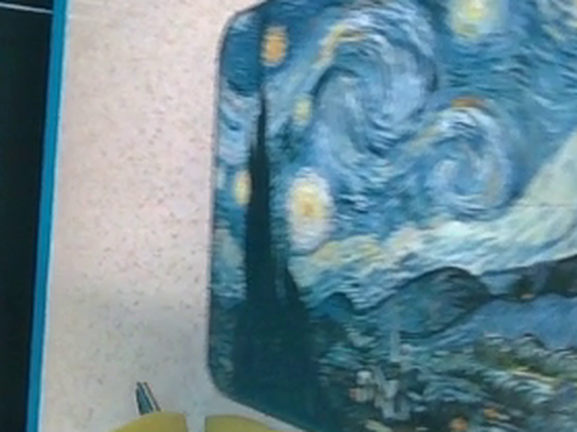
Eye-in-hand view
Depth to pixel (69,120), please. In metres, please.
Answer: 0.692 m
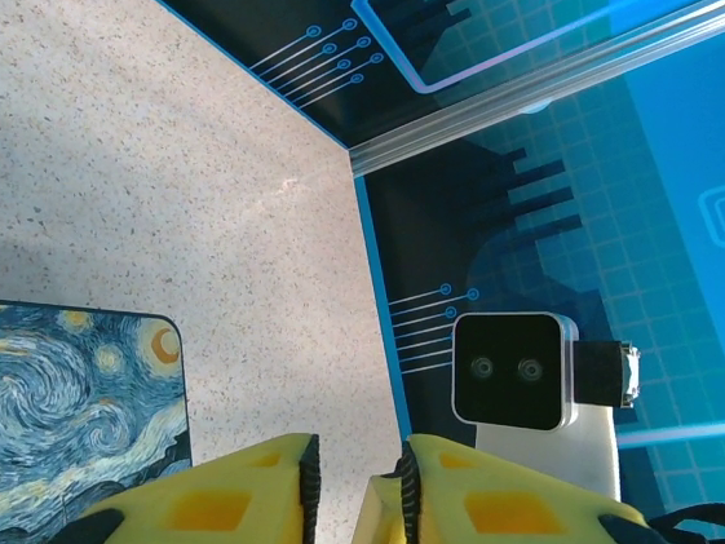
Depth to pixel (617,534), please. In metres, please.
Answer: 0.059 m
